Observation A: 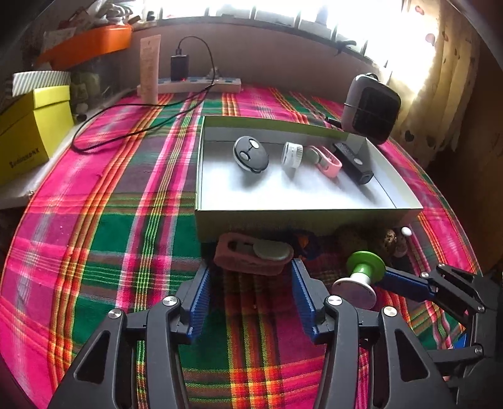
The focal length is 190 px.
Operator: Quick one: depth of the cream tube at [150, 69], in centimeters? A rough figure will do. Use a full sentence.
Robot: The camera depth at the cream tube at [150, 69] is 24 cm.
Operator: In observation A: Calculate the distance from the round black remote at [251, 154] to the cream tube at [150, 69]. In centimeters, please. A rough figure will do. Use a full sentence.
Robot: The distance from the round black remote at [251, 154] to the cream tube at [150, 69] is 28 cm.
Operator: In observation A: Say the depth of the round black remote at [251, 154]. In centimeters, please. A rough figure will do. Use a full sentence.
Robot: The round black remote at [251, 154] appears at a camera distance of 19 cm.
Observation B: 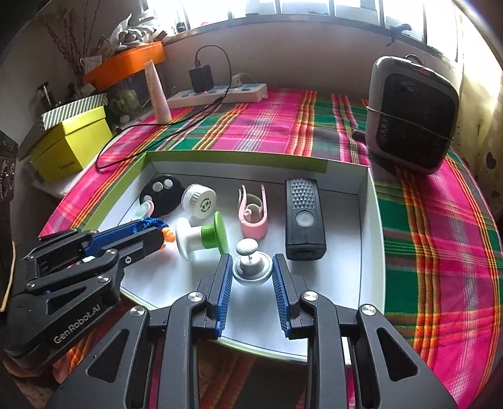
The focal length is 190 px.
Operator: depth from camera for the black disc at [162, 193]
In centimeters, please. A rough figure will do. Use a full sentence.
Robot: The camera sees the black disc at [162, 193] at a depth of 17 cm.
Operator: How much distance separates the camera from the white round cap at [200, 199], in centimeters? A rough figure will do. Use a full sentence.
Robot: Looking through the camera, the white round cap at [200, 199] is about 15 cm away.
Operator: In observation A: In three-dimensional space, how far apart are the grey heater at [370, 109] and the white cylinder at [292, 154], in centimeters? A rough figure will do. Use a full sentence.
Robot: The direct distance between the grey heater at [370, 109] and the white cylinder at [292, 154] works out to 24 cm.
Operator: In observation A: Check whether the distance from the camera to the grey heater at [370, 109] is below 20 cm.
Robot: no
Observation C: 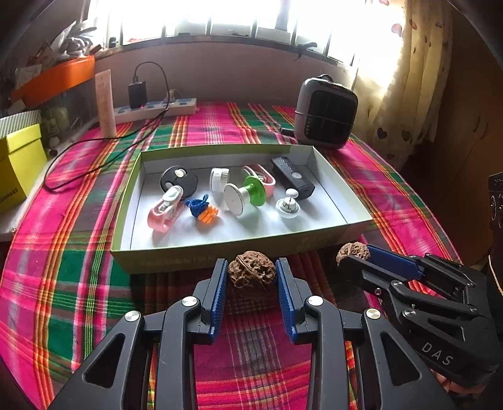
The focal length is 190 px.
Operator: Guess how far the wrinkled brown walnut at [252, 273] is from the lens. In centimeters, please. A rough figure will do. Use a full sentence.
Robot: As far as I can tell, the wrinkled brown walnut at [252, 273] is 10 cm from the camera.
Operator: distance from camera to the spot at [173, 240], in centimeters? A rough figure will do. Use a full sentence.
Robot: In camera coordinates, the spot at [173, 240] has a depth of 17 cm.
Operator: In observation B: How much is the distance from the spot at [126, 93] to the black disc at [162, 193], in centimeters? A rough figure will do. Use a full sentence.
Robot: The actual distance between the spot at [126, 93] and the black disc at [162, 193] is close to 47 cm.
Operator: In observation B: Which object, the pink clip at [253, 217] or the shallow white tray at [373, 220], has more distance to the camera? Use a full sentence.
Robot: In terms of distance to the camera, between the pink clip at [253, 217] and the shallow white tray at [373, 220] the larger belongs to the pink clip.
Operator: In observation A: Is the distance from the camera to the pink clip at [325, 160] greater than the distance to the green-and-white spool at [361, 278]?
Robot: yes
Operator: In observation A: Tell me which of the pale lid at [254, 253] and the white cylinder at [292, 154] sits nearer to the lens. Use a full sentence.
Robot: Of the white cylinder at [292, 154] and the pale lid at [254, 253], the one nearer the lens is the pale lid.
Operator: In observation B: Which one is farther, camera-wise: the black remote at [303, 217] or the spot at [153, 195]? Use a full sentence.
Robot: For the black remote at [303, 217] versus the spot at [153, 195], the deeper object is the spot at [153, 195].
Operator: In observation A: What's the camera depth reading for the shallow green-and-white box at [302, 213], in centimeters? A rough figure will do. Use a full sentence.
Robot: The shallow green-and-white box at [302, 213] is at a depth of 12 cm.
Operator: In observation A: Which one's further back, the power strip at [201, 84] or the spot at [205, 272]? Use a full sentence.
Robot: Between the power strip at [201, 84] and the spot at [205, 272], the object deeper in the scene is the power strip at [201, 84].
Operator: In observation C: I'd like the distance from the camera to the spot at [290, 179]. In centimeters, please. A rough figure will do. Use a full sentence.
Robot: Seen from the camera, the spot at [290, 179] lies at a depth of 22 cm.
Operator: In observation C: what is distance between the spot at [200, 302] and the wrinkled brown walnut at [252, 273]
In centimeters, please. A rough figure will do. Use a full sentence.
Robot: In the real scene, the spot at [200, 302] and the wrinkled brown walnut at [252, 273] are separated by 4 cm, point to point.
